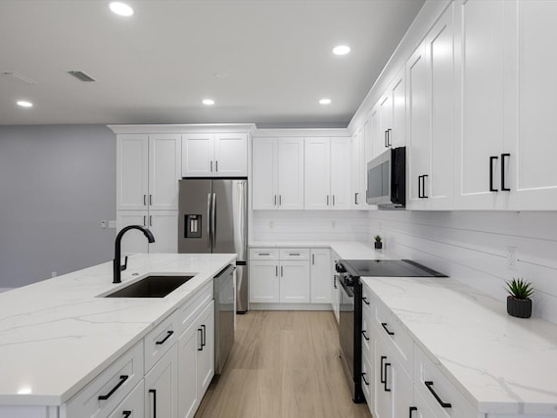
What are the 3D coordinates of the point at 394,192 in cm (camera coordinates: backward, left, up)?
(-224, -82, 12)

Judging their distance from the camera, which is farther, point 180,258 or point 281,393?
point 180,258

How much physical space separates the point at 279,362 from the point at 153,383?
69.4 inches

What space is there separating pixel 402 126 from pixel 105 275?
2291mm

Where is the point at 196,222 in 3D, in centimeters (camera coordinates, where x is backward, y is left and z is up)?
(-429, 110, -18)

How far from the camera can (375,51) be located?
2.71 m

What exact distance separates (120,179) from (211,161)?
1.31 m

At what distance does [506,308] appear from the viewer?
56.5 inches

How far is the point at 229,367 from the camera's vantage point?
283 centimetres

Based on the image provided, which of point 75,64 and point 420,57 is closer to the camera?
point 420,57

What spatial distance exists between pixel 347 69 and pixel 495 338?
2640 mm

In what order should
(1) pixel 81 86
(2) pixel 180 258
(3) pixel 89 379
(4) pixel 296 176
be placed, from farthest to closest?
(4) pixel 296 176, (1) pixel 81 86, (2) pixel 180 258, (3) pixel 89 379

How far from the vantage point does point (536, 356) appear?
998mm

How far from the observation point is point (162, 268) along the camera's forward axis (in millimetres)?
2413

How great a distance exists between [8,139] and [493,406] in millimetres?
6841

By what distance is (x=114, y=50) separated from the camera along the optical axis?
273 cm

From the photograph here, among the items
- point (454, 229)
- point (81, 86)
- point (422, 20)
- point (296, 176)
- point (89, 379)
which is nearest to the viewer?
point (89, 379)

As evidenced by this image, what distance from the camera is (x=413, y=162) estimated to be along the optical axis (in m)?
2.04

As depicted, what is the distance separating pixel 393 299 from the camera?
1.67 m

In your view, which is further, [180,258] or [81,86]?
[81,86]

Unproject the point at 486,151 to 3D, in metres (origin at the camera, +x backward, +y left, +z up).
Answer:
(-1.23, -0.81, 0.23)

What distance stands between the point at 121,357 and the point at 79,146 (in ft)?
16.7

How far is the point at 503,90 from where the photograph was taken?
43.6 inches
